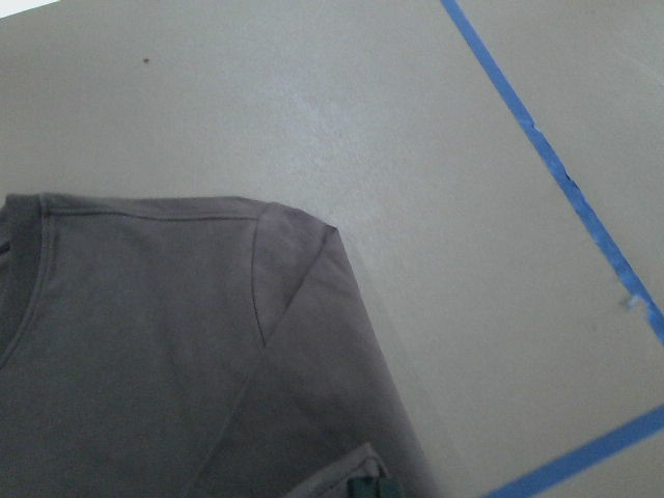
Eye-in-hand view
the point at x=111, y=245 camera range = 28 cm
estimated depth of the point at x=602, y=260 = 28 cm
the point at x=506, y=351 distance to camera = 26 cm
the point at x=564, y=23 z distance from camera = 34 cm
the point at x=29, y=210 distance from viewpoint = 29 cm
